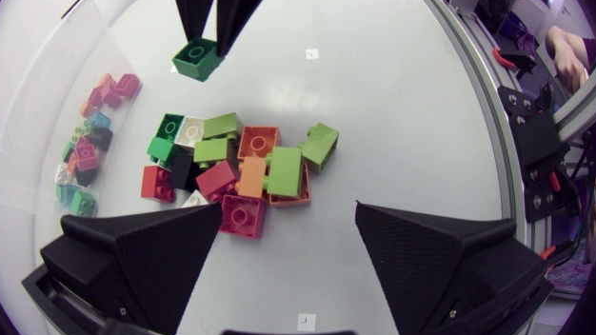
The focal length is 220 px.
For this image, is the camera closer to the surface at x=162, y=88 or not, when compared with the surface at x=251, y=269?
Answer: no
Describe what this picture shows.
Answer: A robot's wrist camera looks down at a pile of colorful toy bricks on a pale, shiny surface, with black gripper fingers at the lower edge and another gripper holding a green brick at the top.
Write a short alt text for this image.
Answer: Colorful toy bricks clustered on a pale surface between black robot grippers.
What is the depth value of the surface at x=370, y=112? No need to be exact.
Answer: That's 20 centimetres.
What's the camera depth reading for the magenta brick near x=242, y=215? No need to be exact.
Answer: Depth: 17 centimetres.
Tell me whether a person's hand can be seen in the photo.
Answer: Yes, a hand is visible near the upper right edge.
